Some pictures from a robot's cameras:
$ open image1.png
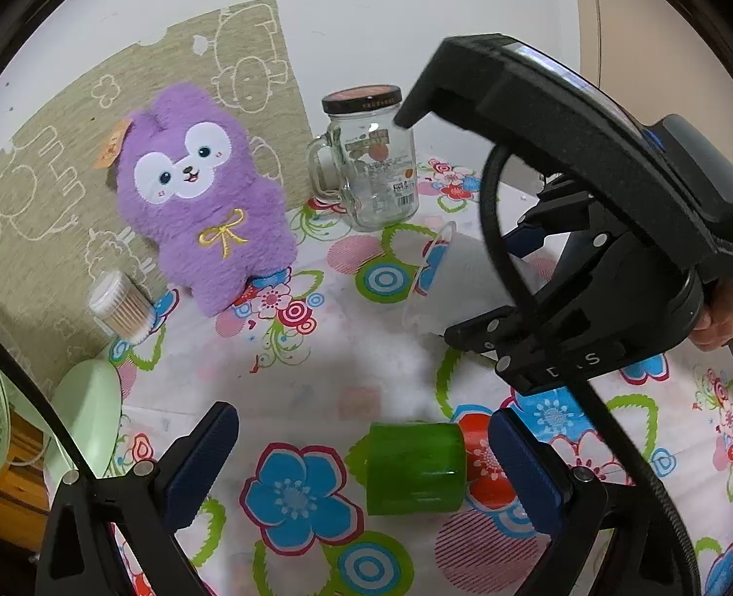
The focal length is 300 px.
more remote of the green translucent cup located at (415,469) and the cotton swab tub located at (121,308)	The cotton swab tub
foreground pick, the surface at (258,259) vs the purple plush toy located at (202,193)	The purple plush toy located at (202,193)
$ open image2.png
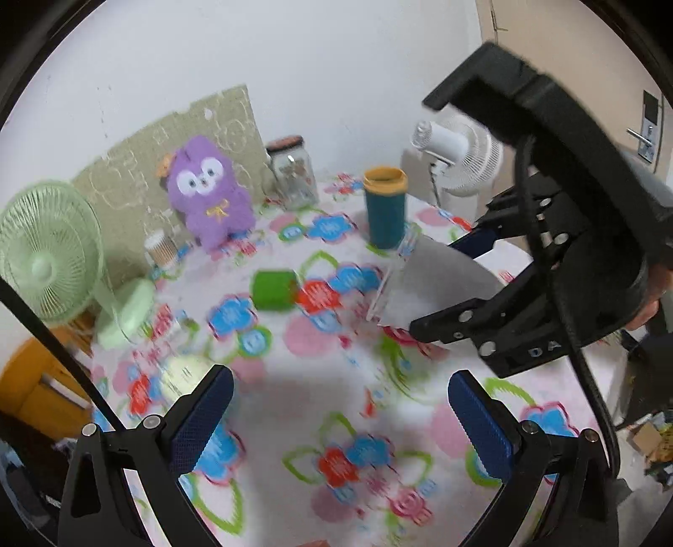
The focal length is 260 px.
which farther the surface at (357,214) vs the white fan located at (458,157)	The white fan located at (458,157)
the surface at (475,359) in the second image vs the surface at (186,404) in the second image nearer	The surface at (186,404) in the second image
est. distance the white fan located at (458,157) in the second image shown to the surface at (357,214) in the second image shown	45.1 cm
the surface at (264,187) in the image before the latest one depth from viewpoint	25.1 cm
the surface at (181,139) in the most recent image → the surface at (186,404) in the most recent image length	51.7 cm
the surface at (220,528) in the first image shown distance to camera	13.8 cm
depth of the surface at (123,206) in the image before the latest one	19.2 cm
